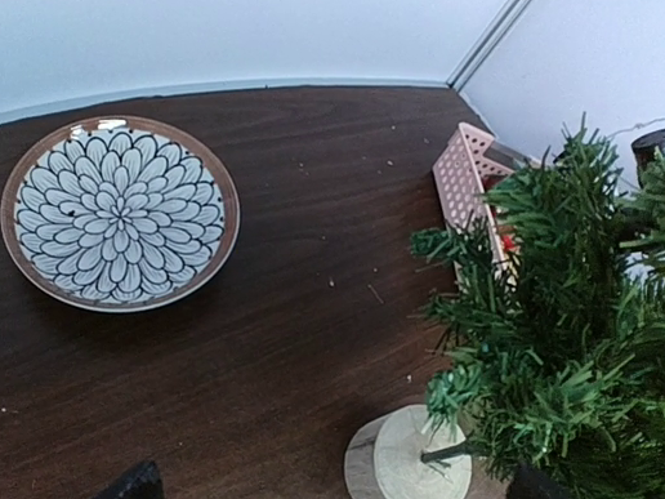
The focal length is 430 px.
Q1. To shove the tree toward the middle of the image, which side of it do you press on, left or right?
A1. right

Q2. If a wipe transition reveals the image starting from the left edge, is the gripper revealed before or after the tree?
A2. before

